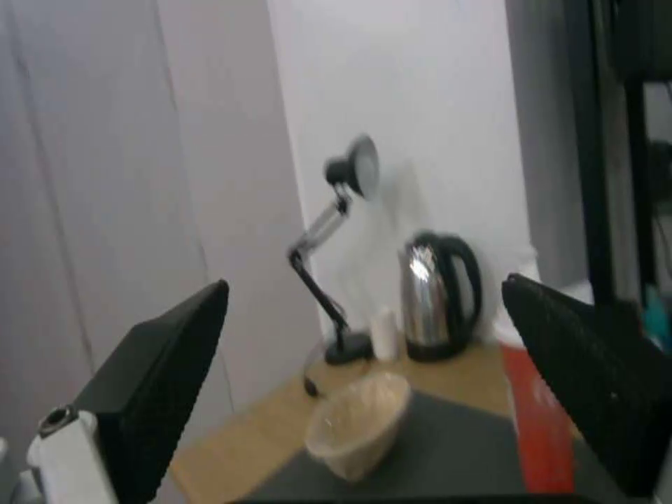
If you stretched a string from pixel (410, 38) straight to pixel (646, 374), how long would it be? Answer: approx. 891 mm
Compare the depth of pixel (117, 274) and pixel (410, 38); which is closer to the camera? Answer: pixel (410, 38)
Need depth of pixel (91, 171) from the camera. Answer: approx. 983 mm
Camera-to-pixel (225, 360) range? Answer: approx. 1199 mm
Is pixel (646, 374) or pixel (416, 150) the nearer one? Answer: pixel (646, 374)
